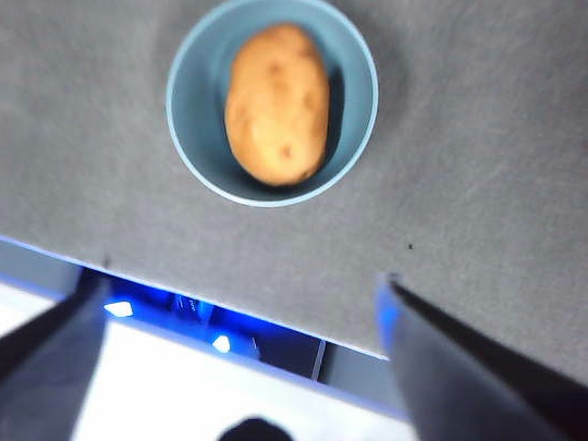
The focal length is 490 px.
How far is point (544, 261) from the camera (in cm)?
30.1
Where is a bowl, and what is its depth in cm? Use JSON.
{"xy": [191, 100], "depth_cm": 30.3}
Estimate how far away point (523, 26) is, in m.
0.31
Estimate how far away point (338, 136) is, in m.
0.31
